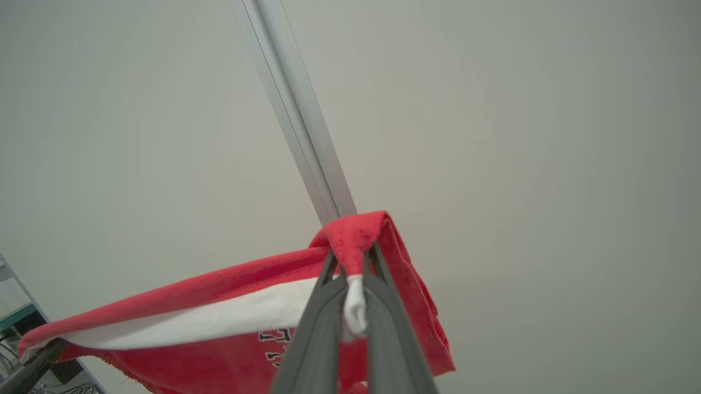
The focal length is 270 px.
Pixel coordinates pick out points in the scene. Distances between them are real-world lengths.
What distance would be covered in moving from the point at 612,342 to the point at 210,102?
2.286ft

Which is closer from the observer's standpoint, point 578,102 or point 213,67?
point 578,102

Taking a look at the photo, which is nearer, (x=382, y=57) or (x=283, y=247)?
(x=382, y=57)

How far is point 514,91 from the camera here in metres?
0.319

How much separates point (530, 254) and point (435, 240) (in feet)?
0.420

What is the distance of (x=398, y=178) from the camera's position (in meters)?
0.389

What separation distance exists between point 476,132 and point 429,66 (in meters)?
0.101

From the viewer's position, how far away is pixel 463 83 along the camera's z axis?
332mm

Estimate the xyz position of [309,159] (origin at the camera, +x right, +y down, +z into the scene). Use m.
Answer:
(-0.061, -0.059, 0.425)

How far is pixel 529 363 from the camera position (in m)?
0.424

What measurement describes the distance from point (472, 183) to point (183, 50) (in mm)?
452

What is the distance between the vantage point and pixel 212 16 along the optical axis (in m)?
0.366

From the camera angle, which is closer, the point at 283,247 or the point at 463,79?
the point at 463,79

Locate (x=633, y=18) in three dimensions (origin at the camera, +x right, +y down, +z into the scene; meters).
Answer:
(0.304, -0.193, 0.268)

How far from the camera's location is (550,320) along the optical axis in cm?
39.2

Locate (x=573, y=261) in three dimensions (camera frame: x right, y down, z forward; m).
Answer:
(0.302, 0.086, 0.359)

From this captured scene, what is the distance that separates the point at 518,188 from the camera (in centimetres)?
35.0

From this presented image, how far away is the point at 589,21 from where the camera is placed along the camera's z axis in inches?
11.04

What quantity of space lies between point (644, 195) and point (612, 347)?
237 millimetres

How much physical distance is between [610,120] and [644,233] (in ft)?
0.503

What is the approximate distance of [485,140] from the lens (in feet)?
1.128
